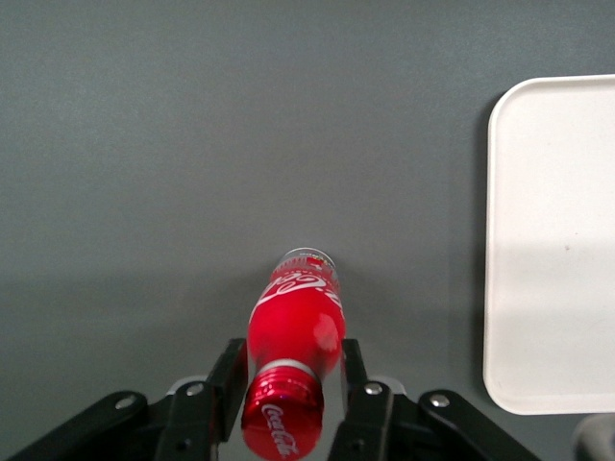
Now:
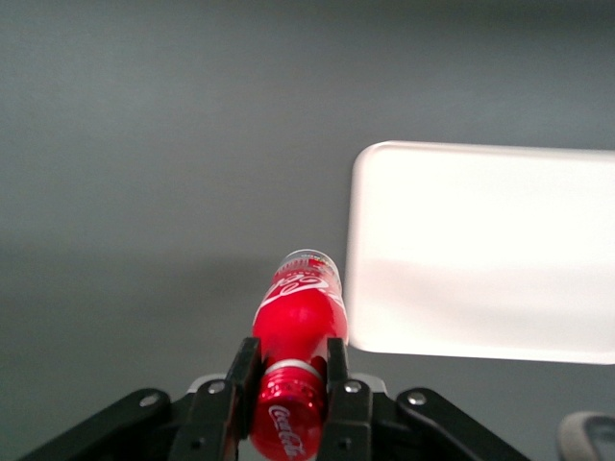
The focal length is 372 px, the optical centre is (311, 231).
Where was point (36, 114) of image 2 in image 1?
out of view
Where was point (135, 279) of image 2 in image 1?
[144, 330]
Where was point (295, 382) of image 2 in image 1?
moved
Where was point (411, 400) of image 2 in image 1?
on the gripper
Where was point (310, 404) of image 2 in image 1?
moved
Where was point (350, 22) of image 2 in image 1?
out of view
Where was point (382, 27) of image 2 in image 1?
out of view
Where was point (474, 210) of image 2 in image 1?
out of view
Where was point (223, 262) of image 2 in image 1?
hidden
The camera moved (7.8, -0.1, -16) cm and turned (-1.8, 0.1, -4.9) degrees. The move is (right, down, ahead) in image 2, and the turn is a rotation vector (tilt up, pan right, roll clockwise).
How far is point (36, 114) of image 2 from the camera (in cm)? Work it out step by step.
Same point in image 1: out of view, so can't triangulate
Depth by eye ≈ 43.8 cm
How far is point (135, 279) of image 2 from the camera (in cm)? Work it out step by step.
Same point in image 1: (144, 330)
Lens distortion: small
With the camera's turn undone = (144, 330) rotated by (1.8, -0.1, 4.9) degrees = (137, 303)
Shift in y = 303 − 279 = 24 px
Pixels from centre = 303 − 231 = 72 px
Depth = (focal length × move down − pixels from centre × move ahead) ÷ shift = (372 × (-0.1) − 72 × (-16)) ÷ 24 = (-37.2 − (-1152)) ÷ 24 = 1114.8 ÷ 24 = 46.4 cm
